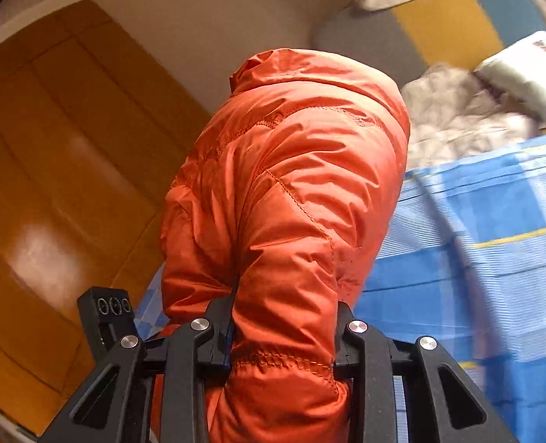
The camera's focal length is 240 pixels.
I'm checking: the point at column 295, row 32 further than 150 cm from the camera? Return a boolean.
False
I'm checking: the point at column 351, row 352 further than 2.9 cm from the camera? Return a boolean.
True
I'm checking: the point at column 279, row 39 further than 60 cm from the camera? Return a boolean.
True
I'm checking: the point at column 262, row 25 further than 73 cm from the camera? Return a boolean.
True
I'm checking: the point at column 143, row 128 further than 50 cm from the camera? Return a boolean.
True
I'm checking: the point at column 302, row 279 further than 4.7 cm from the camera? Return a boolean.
True
